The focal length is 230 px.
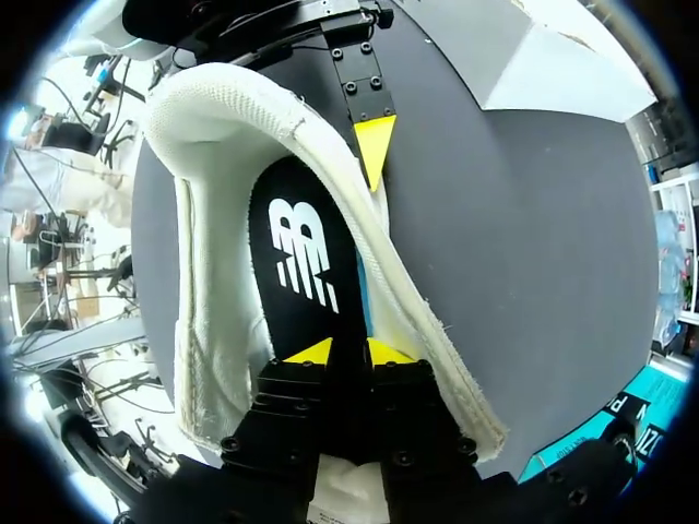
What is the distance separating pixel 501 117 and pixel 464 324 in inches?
6.40

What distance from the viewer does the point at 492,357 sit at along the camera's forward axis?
0.434ft

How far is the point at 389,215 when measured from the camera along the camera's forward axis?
144 millimetres

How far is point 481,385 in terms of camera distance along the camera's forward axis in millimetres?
133

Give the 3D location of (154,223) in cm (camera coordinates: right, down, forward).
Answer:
(-21.3, -3.7, 18.0)

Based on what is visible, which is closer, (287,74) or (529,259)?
(529,259)

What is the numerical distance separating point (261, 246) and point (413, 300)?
0.315 ft

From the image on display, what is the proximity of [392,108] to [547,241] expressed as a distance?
0.143 meters

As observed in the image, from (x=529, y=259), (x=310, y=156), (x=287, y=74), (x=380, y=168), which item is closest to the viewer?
(x=310, y=156)

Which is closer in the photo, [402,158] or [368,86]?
[368,86]

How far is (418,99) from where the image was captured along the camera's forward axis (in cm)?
14.1

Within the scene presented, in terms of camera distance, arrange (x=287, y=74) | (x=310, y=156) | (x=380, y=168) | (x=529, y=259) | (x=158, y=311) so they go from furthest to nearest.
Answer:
1. (x=158, y=311)
2. (x=287, y=74)
3. (x=529, y=259)
4. (x=380, y=168)
5. (x=310, y=156)

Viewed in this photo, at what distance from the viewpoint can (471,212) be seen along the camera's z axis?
13.6cm

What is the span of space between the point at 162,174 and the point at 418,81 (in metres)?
0.272

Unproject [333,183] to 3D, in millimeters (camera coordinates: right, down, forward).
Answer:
(-6, -26, 79)

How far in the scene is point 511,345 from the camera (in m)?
0.130

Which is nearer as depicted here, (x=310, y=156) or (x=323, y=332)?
(x=310, y=156)

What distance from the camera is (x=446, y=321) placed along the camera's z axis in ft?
0.453

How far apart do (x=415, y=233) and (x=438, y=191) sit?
0.032 metres

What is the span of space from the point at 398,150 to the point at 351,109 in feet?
0.197

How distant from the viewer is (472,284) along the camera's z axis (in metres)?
0.136

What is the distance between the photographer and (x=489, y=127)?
0.434 ft

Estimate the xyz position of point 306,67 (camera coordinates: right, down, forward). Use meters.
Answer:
(-0.042, -0.174, 0.155)
